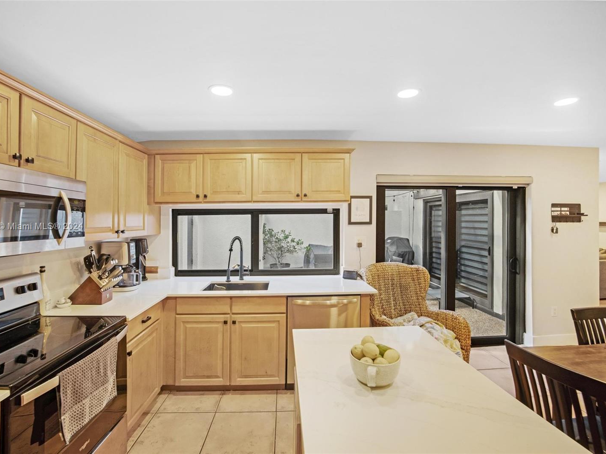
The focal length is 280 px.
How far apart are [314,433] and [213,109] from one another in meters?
2.27

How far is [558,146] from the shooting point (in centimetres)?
352

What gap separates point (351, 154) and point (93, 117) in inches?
98.4

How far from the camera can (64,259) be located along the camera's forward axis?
2079 mm

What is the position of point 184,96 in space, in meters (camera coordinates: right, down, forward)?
(-0.90, -0.98, 2.01)

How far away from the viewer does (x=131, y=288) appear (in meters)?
2.35

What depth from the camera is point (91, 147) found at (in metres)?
1.94

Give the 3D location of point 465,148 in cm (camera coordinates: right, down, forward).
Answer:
(191, -93, 337)

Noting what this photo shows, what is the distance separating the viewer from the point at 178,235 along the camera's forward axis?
312 centimetres

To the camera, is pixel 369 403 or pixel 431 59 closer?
pixel 369 403

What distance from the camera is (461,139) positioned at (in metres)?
3.22

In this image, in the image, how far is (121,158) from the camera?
228cm

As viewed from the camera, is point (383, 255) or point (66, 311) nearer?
point (66, 311)

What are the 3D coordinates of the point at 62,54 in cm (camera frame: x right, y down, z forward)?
(-135, -97, 147)

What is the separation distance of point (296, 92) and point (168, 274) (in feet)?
7.36

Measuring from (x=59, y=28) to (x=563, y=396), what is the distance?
2.74 meters

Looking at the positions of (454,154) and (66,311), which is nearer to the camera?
(66,311)

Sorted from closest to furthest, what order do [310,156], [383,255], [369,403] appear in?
[369,403] < [310,156] < [383,255]

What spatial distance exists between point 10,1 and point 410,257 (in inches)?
148

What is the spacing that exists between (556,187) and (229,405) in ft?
14.3

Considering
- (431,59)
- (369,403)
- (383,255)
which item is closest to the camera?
(369,403)

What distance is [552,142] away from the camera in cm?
335

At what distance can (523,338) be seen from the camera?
3542mm
